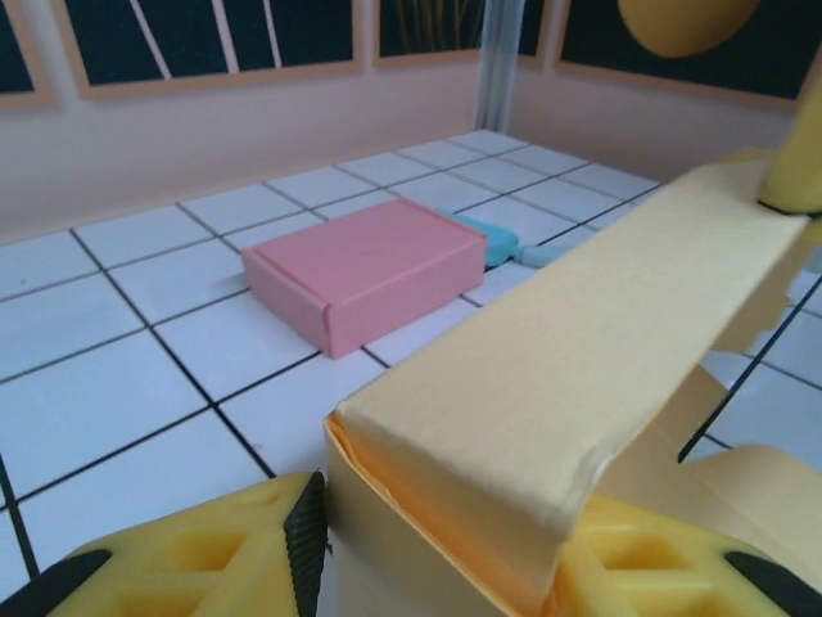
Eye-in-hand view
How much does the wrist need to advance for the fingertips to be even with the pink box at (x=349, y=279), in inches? 9.5 inches
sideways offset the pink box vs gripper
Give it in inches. Left: 1.6 inches
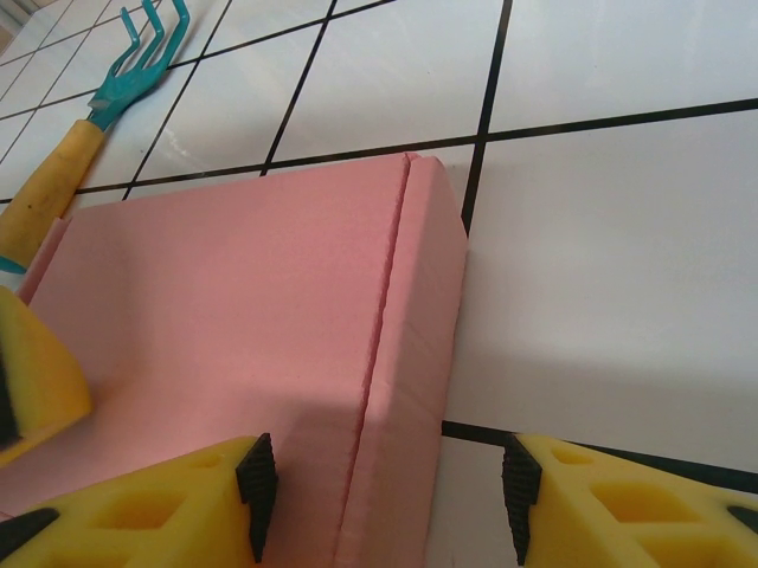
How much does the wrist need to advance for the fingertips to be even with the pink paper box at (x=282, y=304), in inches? 1.2 inches
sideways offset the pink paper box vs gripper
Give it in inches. Left: 1.0 inches
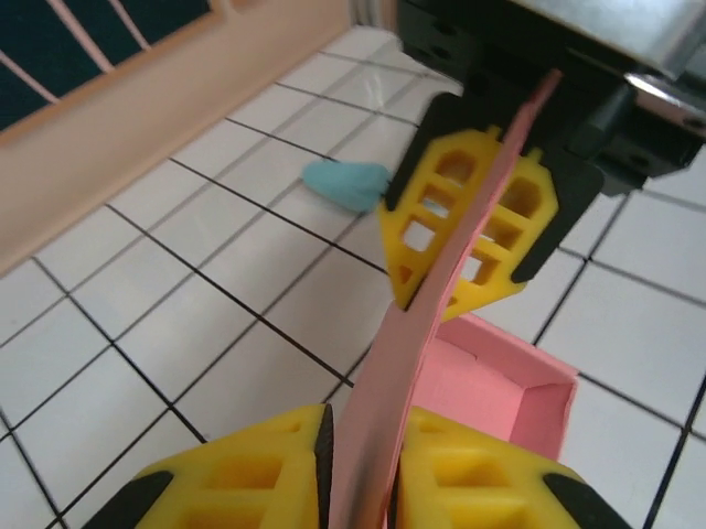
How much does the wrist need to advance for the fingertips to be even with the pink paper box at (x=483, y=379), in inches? 5.5 inches
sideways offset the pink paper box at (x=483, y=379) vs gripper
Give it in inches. Right: 3.1 inches
